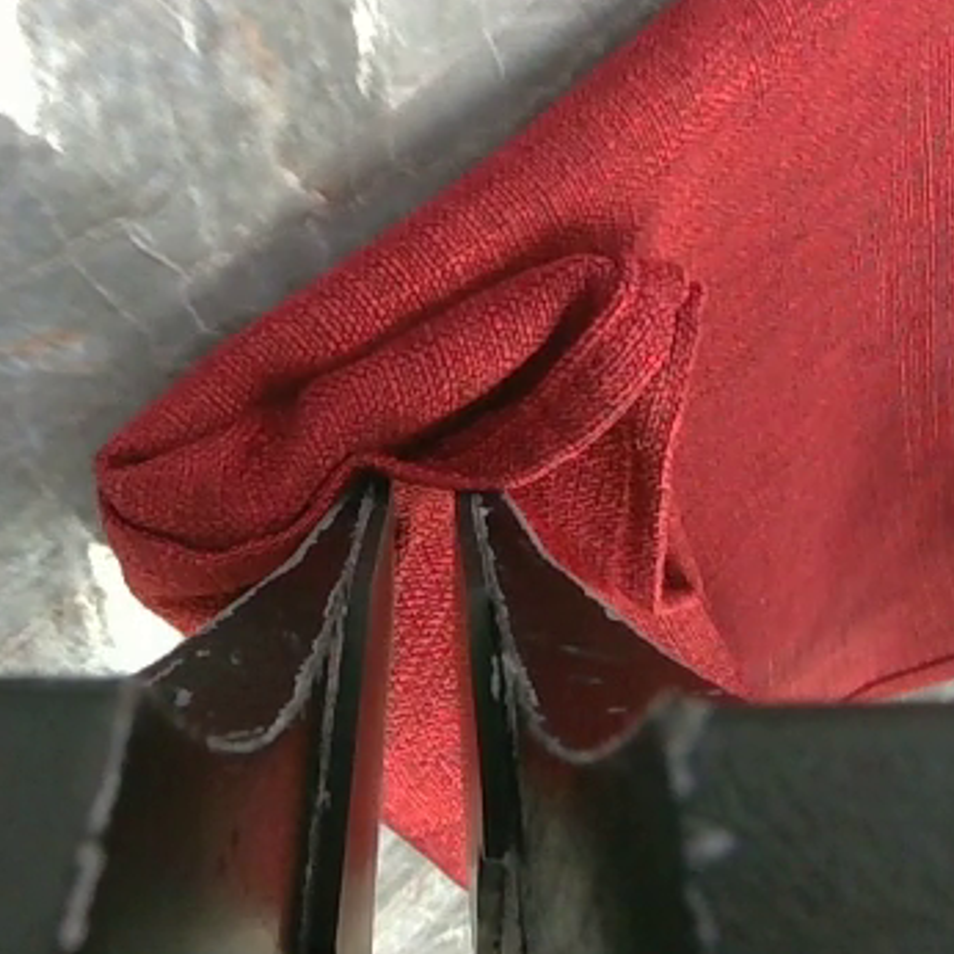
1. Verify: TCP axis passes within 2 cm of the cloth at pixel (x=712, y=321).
no
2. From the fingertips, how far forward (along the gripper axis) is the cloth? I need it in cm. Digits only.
4.2
